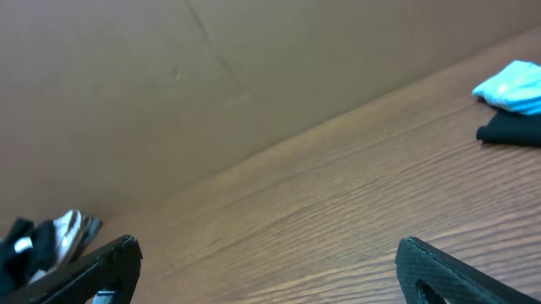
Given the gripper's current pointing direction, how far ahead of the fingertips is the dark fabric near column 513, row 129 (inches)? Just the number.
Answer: 8.9
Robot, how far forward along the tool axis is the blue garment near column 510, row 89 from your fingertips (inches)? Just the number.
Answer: 11.2
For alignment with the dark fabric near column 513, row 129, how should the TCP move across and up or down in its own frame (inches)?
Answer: 11.1 to the right / 1.4 down
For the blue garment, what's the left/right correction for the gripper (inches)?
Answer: 12.3 to the right
